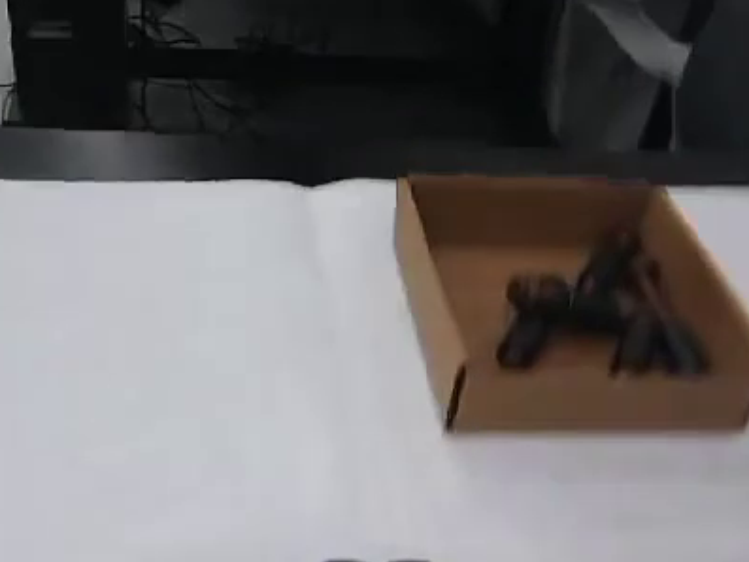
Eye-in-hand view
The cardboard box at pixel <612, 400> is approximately 16.1 cm in width.
